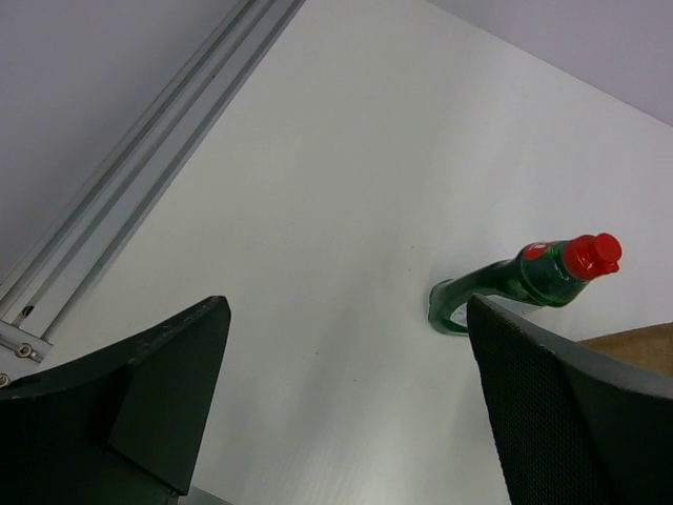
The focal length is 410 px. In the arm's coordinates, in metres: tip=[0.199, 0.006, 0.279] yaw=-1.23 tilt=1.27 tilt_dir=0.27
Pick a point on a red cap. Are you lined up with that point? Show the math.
Red cap: at (592, 257)
Spot straight below the gripper: (285, 379)
Gap right in the image ≈ 0.180 m
Gap up in the image ≈ 0.062 m
Image right, in the arm's axes = (cos(yaw), sin(yaw)) = (cos(-1.23), sin(-1.23)) = (0.334, -0.942)
Image up, in the arm's axes = (-sin(yaw), cos(yaw)) = (0.942, 0.334)
Move = gap right * image right + gap up * image up = 0.180 * (0.334, -0.942) + 0.062 * (0.942, 0.334) = (0.119, -0.149) m
New position = tip + move = (0.199, 0.006) + (0.119, -0.149) = (0.318, -0.143) m
Length of the move = sqrt(0.119^2 + (-0.149)^2) = 0.191 m
Lined up (within 0.02 m)? 0.191 >= 0.02, so no
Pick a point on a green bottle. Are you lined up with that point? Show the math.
Green bottle: at (548, 274)
Spot straight below the gripper: (285, 379)
Gap right in the image ≈ 0.170 m
Gap up in the image ≈ 0.060 m
Image right, in the arm's axes = (cos(yaw), sin(yaw)) = (cos(-1.23), sin(-1.23)) = (0.334, -0.942)
Image up, in the arm's axes = (-sin(yaw), cos(yaw)) = (0.942, 0.334)
Move = gap right * image right + gap up * image up = 0.170 * (0.334, -0.942) + 0.060 * (0.942, 0.334) = (0.113, -0.140) m
New position = tip + move = (0.199, 0.006) + (0.113, -0.140) = (0.312, -0.134) m
Length of the move = sqrt(0.113^2 + (-0.140)^2) = 0.180 m
Lined up (within 0.02 m)? 0.180 >= 0.02, so no
